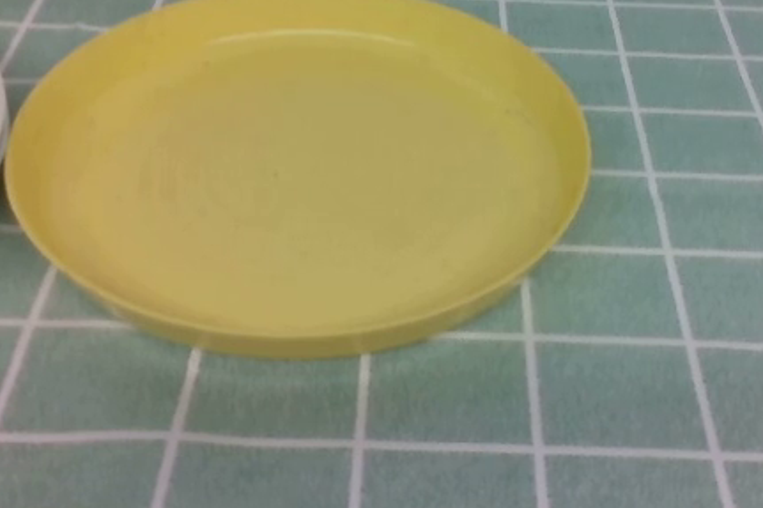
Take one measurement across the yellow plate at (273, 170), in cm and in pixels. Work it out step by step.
True span ≈ 19.4 cm
Opposite edges: (6, 171), (588, 171)
Apparent span = 588 - 6 = 582 px
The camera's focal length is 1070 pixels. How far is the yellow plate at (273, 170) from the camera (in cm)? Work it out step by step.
Distance from the camera = focal length × true span / apparent span = 1070 × 19.4 / 582 = 35.7 cm
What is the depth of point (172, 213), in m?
0.362
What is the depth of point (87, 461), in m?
0.291
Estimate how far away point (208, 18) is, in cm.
43.2
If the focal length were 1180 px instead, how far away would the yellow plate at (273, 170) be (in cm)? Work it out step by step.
Distance from the camera = focal length × true span / apparent span = 1180 × 19.4 / 582 = 39.3 cm
